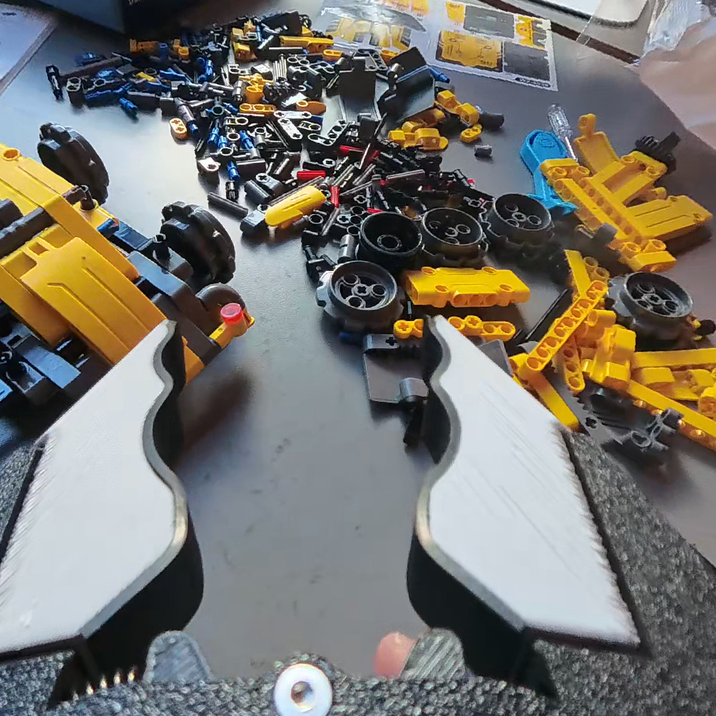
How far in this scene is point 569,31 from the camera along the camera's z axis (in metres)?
0.466

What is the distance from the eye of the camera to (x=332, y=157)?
30.0 cm

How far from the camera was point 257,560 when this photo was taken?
0.536ft

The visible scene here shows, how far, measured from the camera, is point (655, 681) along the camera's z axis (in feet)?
0.196

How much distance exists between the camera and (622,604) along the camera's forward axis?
6.8cm

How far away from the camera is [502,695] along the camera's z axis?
0.053m

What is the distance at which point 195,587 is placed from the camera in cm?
7.4

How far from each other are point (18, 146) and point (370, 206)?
0.196 metres

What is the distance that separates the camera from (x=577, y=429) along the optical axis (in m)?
0.213

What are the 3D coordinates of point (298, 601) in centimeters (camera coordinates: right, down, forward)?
(-2.1, 7.8, 15.9)

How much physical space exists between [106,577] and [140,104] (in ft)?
1.039

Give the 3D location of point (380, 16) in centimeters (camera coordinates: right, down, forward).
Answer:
(1.3, -28.1, 42.6)

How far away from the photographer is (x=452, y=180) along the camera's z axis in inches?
11.78

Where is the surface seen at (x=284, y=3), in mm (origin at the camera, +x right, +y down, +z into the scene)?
(-65, -290, 416)
